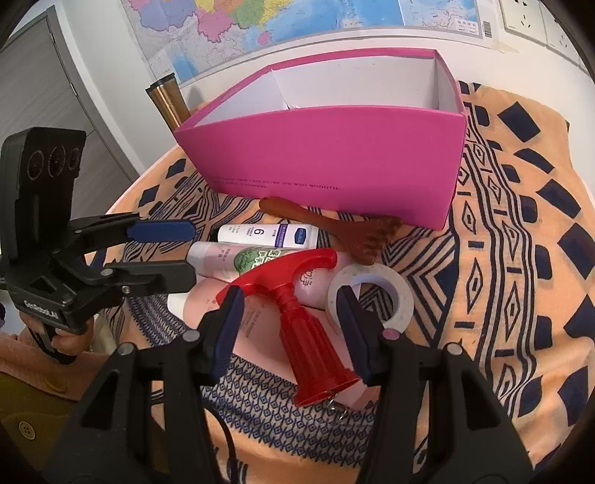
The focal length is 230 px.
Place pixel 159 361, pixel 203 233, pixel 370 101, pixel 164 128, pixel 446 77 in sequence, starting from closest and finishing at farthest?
pixel 159 361, pixel 446 77, pixel 203 233, pixel 370 101, pixel 164 128

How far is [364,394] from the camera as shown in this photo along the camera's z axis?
102 millimetres

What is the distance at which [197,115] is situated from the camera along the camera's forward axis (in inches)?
9.97

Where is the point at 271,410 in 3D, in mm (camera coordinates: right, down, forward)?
(-11, 112, 114)

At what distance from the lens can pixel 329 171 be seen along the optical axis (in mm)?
174

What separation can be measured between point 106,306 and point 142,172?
5.046ft

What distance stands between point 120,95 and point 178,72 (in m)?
0.57

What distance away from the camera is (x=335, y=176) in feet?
0.57

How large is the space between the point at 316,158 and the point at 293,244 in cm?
7.2

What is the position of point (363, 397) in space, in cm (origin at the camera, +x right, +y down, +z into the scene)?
(4.3, 9.3, 10.1)

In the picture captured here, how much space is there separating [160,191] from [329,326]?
1.269 feet

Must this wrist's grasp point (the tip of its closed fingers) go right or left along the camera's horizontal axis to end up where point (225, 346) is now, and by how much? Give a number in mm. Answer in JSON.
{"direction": "left", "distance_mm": 25}

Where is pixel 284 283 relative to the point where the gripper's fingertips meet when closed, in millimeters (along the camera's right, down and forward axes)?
(-4, -7, 8)

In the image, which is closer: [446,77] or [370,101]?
[446,77]

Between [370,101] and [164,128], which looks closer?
[370,101]

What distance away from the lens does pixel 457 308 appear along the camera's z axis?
0.12 meters

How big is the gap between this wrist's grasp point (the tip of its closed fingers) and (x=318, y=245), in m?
0.07

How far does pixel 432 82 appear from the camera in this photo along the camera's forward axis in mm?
225

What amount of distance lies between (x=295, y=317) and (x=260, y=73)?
0.38 m

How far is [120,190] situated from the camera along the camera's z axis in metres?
1.16

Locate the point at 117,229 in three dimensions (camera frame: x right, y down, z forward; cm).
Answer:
(-13.6, -0.4, 14.5)

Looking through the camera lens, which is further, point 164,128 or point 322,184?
point 164,128

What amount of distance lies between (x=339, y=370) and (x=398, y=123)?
0.14 meters

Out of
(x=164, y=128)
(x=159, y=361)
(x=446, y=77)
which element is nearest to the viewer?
(x=159, y=361)

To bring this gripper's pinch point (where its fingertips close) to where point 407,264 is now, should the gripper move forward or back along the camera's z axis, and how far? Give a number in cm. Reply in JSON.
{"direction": "forward", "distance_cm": 2.5}

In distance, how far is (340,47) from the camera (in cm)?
29.4

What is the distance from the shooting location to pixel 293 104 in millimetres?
386
